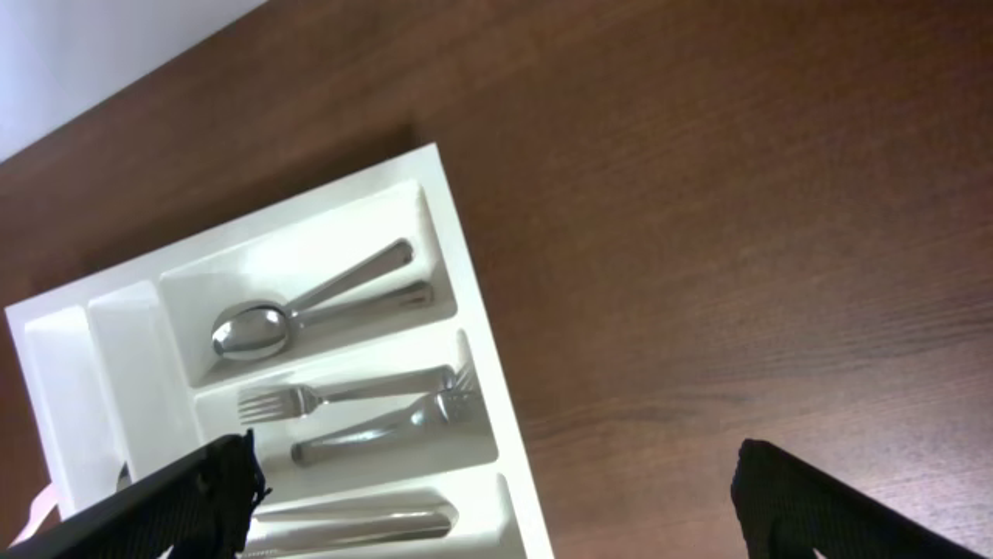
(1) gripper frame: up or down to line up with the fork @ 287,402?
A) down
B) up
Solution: A) down
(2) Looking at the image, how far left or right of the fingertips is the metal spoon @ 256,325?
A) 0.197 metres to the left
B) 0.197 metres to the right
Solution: A) 0.197 metres to the left
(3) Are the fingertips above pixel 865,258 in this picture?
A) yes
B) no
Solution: B) no
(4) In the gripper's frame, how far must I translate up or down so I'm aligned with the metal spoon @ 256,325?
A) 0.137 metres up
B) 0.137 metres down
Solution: B) 0.137 metres down
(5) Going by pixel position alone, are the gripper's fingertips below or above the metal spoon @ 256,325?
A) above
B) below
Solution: B) below
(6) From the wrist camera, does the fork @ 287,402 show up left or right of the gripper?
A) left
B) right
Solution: A) left
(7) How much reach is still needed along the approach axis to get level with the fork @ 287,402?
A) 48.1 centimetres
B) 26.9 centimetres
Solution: B) 26.9 centimetres
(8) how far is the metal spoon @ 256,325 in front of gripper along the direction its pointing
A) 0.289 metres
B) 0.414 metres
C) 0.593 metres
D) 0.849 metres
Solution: A) 0.289 metres
